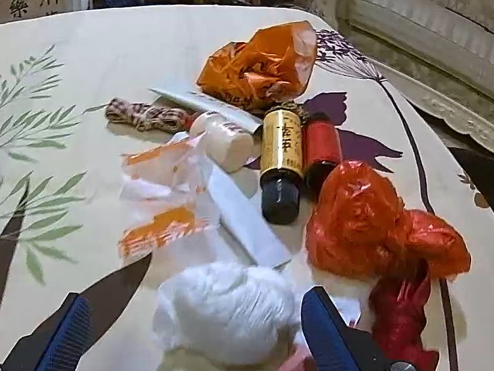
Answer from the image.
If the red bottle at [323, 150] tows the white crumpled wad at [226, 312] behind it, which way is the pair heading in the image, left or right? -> Right
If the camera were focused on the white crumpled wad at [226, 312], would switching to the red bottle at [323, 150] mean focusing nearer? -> No
